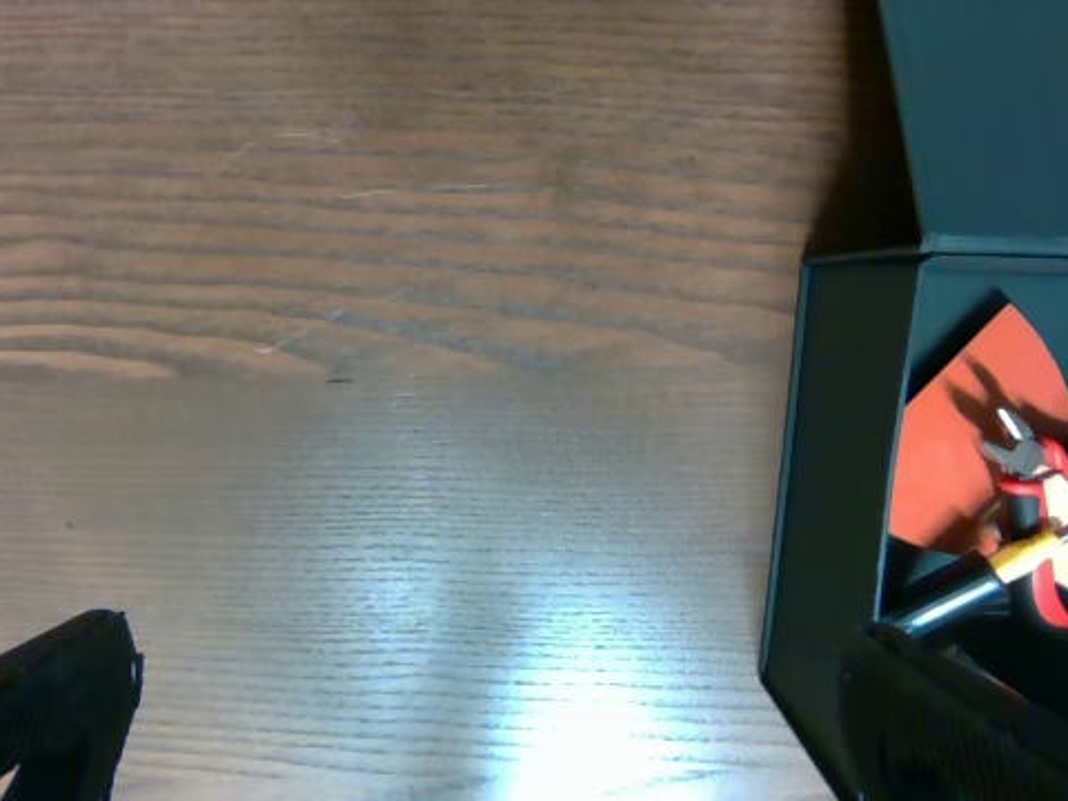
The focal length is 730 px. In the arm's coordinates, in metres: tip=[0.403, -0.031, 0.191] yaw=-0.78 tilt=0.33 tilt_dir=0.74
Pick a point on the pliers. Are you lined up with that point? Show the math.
Pliers: pixel (1031, 459)
Going straight down, the gripper lands at: (478, 424)
Offset right in the picture ≈ 0.199 m
Offset up in the picture ≈ -0.005 m
Picture right, in the arm's axes = (cos(yaw), sin(yaw)) = (cos(-0.78), sin(-0.78)) = (0.711, -0.703)
Picture up, in the arm's axes = (-sin(yaw), cos(yaw)) = (0.703, 0.711)
Move = offset right × picture right + offset up × picture up = 0.199 × (0.711, -0.703) + (-0.005) × (0.703, 0.711) = (0.138, -0.143) m
New position = tip + move = (0.403, -0.031) + (0.138, -0.143) = (0.541, -0.174) m
Distance to move = √(0.138² + (-0.143)²) = 0.199 m
Lined up (within 0.02 m)? 0.199 ≥ 0.02, so no
